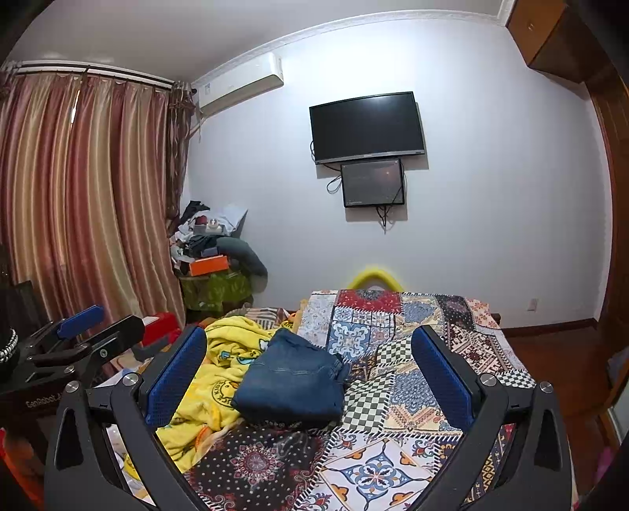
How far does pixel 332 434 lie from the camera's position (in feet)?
1.219

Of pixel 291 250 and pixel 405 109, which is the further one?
pixel 291 250

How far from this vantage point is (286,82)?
1.521 meters

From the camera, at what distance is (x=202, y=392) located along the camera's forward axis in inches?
20.39

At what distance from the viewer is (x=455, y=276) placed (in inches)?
54.70

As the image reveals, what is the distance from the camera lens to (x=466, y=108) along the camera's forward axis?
1.103 meters

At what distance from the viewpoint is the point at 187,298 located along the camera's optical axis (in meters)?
1.710

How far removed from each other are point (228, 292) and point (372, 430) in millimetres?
1500

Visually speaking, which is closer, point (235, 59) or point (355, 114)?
point (355, 114)

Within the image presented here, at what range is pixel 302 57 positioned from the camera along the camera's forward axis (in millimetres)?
1420

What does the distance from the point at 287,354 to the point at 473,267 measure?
137.4 centimetres

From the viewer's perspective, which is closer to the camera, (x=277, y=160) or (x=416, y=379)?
(x=416, y=379)

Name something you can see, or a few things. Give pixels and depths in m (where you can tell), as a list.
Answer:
- jeans (293, 383): 0.468 m
- bed (507, 377)

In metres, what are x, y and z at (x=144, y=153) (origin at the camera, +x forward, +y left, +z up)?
(1.524, 1.343, 0.875)

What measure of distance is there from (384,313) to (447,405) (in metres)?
0.772

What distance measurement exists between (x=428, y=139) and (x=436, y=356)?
160.1 cm

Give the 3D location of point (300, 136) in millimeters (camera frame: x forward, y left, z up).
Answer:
(1590, 49, 891)

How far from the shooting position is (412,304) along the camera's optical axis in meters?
0.816
